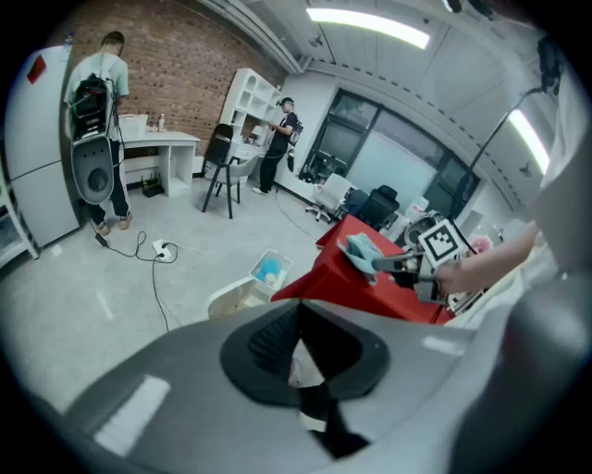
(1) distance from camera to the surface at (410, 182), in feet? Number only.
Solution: 8
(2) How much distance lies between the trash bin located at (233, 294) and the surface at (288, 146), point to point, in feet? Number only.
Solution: 8
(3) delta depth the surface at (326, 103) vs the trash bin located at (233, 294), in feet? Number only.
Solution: 6
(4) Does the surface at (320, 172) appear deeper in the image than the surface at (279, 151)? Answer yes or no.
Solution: yes
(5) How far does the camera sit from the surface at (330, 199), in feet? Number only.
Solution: 8
